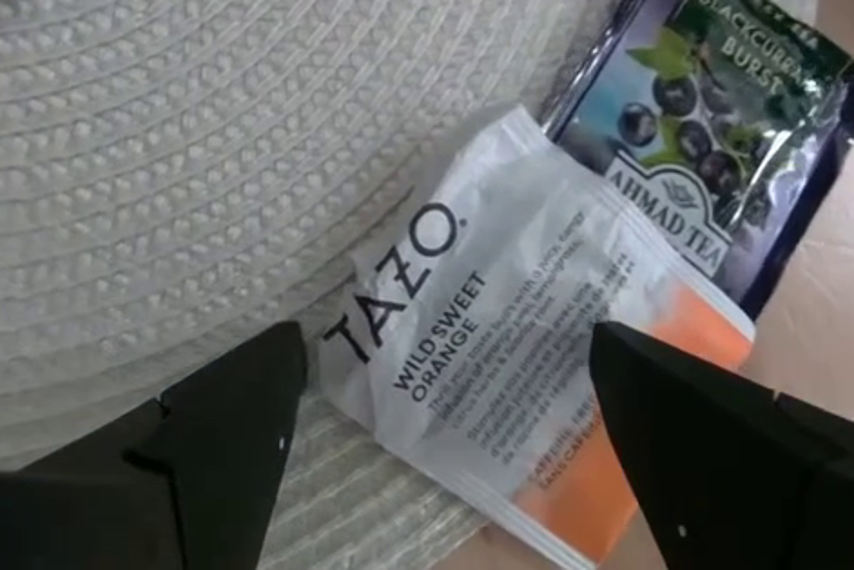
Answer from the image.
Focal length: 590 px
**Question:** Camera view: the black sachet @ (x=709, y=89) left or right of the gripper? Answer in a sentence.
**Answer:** Aligning the TCP with the black sachet @ (x=709, y=89) requires a shift to the right.

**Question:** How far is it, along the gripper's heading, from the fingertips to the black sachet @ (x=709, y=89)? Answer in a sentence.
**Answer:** The forward offset of the black sachet @ (x=709, y=89) from the gripper's fingertips along the gripper's axis is 2.6cm.

